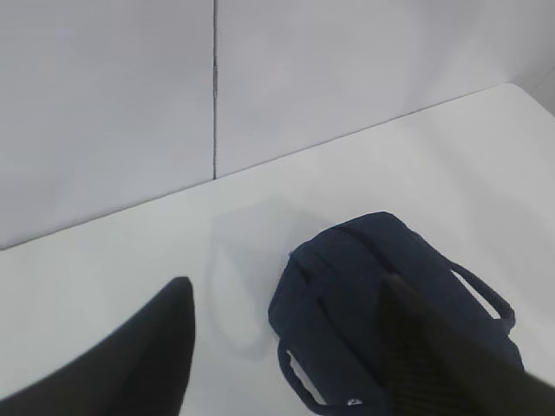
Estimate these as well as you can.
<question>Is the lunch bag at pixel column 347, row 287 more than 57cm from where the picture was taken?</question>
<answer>No</answer>
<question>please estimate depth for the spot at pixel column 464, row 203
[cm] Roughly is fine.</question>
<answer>68cm</answer>
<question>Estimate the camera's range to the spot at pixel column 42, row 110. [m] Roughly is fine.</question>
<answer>0.39m</answer>
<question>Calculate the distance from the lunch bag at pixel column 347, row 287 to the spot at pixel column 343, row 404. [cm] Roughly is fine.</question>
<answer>12cm</answer>
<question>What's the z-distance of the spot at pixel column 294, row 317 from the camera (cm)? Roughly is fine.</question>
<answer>43cm</answer>
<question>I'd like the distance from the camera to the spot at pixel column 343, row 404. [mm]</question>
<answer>424mm</answer>
